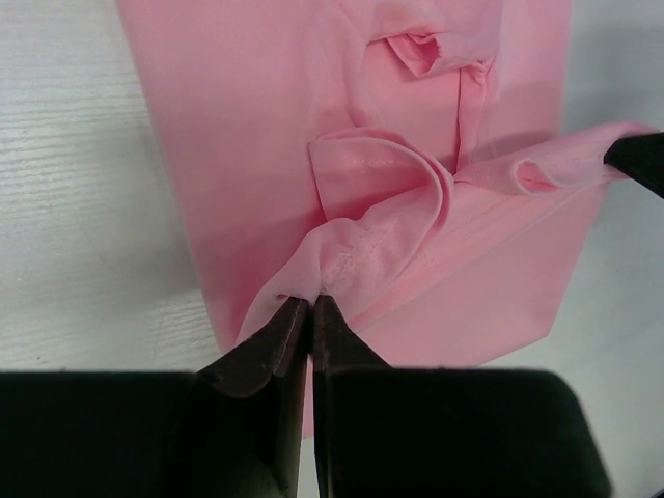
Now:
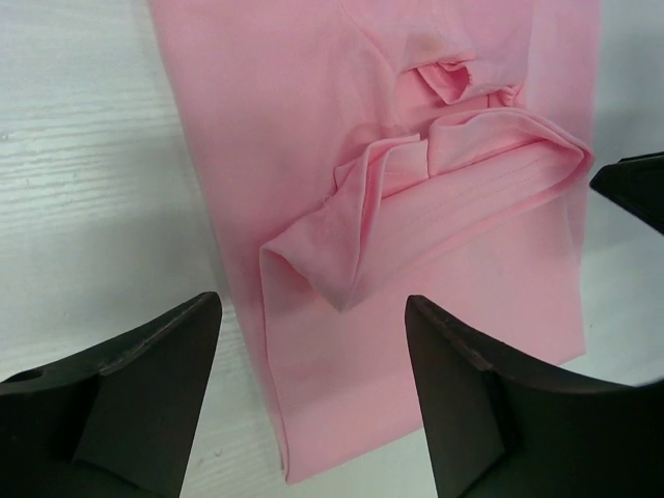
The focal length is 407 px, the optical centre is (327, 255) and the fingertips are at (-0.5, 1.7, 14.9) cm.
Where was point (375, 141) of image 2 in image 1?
[345, 118]
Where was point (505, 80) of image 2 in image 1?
[476, 54]
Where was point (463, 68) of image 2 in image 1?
[432, 41]
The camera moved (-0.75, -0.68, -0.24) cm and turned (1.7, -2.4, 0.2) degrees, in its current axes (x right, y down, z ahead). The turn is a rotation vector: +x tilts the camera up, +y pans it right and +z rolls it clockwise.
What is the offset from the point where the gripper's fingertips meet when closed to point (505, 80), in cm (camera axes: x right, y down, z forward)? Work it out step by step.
In image 1: (476, 54)
Lens distortion: small
With the camera's turn undone = (476, 54) rotated by (-1.7, 2.4, -0.2) degrees = (493, 65)
Parallax in y = 65 - 80 = -15 px
Pixels from centre = 65 - 255 = -190 px
Depth = (focal length * move down - pixels from centre * move ahead) / parallax = (407 * (-0.68) - (-190) * (-0.24)) / (-15) = (-276.76 - 45.6) / (-15) = -322.36 / (-15) = 21.5 cm
Right of the camera ≈ 9.5 cm
Down from the camera ≈ -9.4 cm
From the fingertips = (right, down, depth) - fingertips = (9.5, -9.4, 21.5) - (-0.5, 1.7, 14.9) = (10.0, -11.1, 6.6) cm
Is that point where the fingertips would close? no
